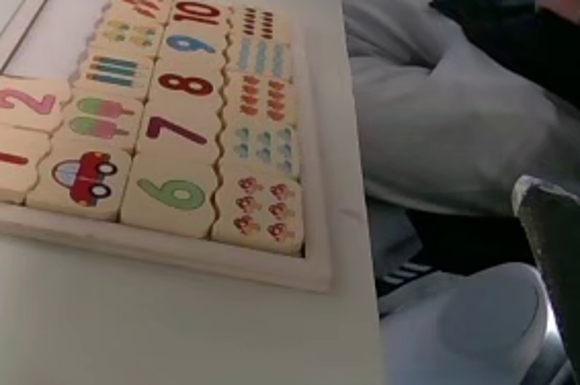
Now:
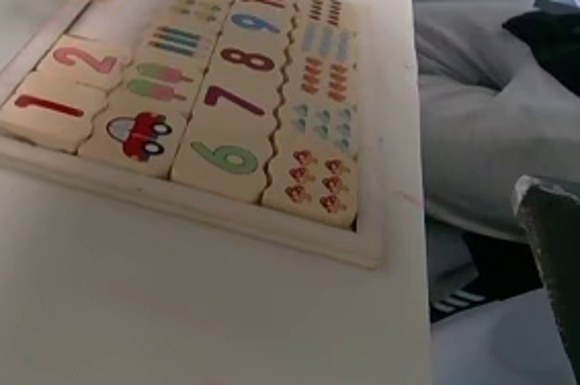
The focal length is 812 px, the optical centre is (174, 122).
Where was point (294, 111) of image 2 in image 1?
[235, 136]
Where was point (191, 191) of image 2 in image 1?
[142, 232]
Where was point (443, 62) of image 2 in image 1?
[375, 43]
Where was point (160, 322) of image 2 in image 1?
[122, 375]
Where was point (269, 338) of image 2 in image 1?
[229, 379]
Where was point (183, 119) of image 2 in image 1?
[127, 156]
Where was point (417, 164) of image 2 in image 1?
[358, 178]
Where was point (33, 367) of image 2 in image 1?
out of view
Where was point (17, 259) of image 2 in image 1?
out of view
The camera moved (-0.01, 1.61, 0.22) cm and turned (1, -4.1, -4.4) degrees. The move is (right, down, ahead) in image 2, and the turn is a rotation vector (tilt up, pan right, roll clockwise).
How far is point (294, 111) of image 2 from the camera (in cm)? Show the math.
Same point in image 1: (235, 136)
Lens distortion: small
Without the rotation = (235, 136) rotated by (-1, 4.1, 4.4) degrees = (292, 157)
Disparity in y = 157 - 111 = 46 px
Pixels from centre = 157 - 122 = 35 px
Depth = (focal length * move down - pixels from centre * move ahead) / disparity = (812 * 1.61 - 35 * 0.22) / 46 = (1307.32 - 7.7) / 46 = 1299.62 / 46 = 28.3 cm
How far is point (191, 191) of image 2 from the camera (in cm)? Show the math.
Same point in image 1: (142, 232)
Lens distortion: small
Without the rotation = (142, 232) rotated by (-1, 4.1, 4.4) degrees = (191, 246)
Disparity in y = 246 - 191 = 55 px
Pixels from centre = 246 - 122 = 124 px
Depth = (focal length * move down - pixels from centre * move ahead) / disparity = (812 * 1.61 - 124 * 0.22) / 55 = (1307.32 - 27.28) / 55 = 1280.04 / 55 = 23.3 cm
